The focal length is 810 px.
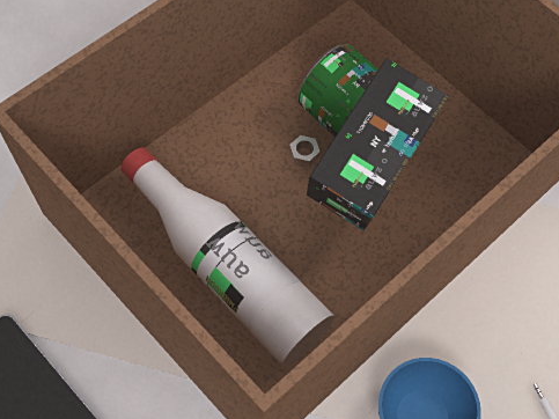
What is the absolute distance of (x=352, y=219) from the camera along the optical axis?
26.93 inches

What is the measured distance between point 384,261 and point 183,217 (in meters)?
0.19

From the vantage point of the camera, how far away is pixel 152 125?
76.7cm

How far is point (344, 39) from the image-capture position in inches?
33.53

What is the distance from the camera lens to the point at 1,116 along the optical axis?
60.1 centimetres

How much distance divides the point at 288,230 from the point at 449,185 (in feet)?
0.53

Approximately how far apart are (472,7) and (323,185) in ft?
0.78

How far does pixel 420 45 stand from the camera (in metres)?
0.83

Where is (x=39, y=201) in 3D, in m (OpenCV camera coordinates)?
(-0.209, -0.006, 0.716)

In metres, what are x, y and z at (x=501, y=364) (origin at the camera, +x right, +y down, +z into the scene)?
(0.194, 0.135, 0.703)

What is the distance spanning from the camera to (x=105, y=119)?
70.5cm

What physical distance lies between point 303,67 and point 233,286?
273 millimetres

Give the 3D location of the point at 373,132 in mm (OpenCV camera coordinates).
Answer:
(74, -60, 638)

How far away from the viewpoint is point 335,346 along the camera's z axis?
0.53 metres

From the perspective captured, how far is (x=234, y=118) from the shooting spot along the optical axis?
80.4 centimetres

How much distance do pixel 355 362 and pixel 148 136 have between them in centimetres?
29.3

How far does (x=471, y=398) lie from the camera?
660mm
